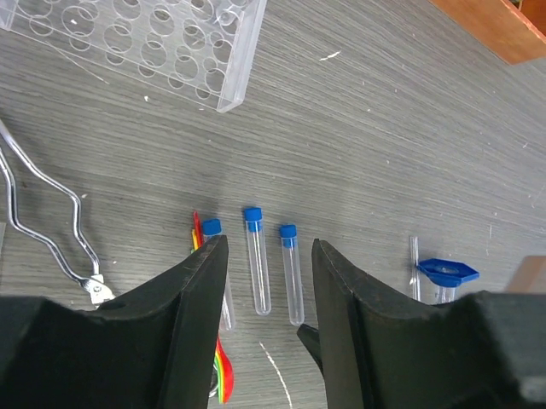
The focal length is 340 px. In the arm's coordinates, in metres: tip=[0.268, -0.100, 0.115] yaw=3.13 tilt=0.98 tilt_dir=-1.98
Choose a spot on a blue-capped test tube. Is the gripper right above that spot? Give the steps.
Blue-capped test tube: pixel (252, 213)
Going straight down, the gripper lands at: (200, 228)
Gap right in the image ≈ 0.037 m
Gap up in the image ≈ 0.010 m
Image right, in the arm's axes = (cos(yaw), sin(yaw)) = (cos(3.13), sin(3.13)) = (-1.000, 0.012)
Image up, in the arm's axes = (-sin(yaw), cos(yaw)) = (-0.012, -1.000)
Move = gap right × image right + gap up × image up = 0.037 × (-1.000, 0.012) + 0.010 × (-0.012, -1.000) = (-0.037, -0.010) m
Target = tip + move = (0.268, -0.100) + (-0.037, -0.010) = (0.231, -0.110) m
Length of the move = √((-0.037)² + (-0.010)²) = 0.038 m
Lined up (within 0.02 m)? 0.038 ≥ 0.02, so no
